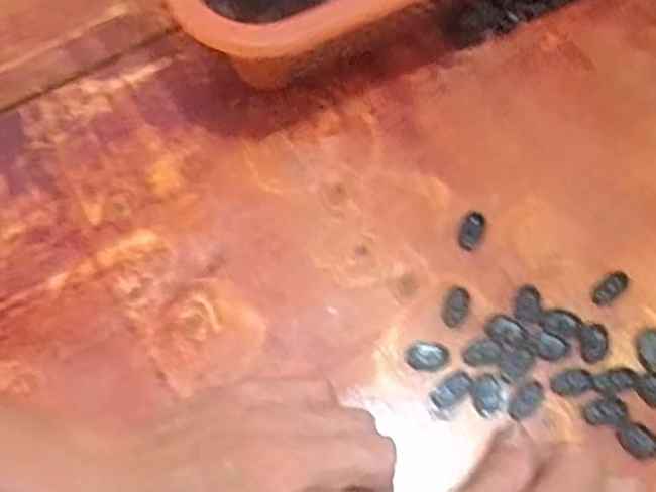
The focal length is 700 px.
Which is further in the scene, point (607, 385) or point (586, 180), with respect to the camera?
point (586, 180)

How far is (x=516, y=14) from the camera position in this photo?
440 millimetres

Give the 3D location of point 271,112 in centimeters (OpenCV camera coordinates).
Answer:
(-3.3, -7.9, 41.1)

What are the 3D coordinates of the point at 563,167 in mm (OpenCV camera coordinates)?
(138, -46, 407)

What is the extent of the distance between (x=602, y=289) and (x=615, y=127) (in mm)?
107

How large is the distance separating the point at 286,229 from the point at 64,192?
0.127m

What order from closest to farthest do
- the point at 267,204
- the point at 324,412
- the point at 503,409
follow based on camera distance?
the point at 324,412
the point at 503,409
the point at 267,204

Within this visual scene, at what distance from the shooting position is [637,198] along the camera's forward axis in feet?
1.317

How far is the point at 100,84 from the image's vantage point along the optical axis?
0.419m

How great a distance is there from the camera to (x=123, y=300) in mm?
367

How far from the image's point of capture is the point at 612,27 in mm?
443

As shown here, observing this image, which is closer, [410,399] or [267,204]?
[410,399]

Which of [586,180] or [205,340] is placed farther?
[586,180]

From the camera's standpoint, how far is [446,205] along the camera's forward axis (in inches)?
15.62

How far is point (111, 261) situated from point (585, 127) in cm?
28.7

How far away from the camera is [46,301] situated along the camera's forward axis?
36.6cm

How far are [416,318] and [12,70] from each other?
0.915ft

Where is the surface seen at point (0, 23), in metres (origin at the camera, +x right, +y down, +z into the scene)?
(-0.200, -0.136, 0.425)

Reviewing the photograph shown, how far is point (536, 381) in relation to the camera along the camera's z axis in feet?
1.175

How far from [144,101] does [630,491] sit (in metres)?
0.331

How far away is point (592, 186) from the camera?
403mm

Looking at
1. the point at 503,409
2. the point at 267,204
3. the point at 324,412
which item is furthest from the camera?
the point at 267,204

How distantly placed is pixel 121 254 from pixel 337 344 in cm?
12.7
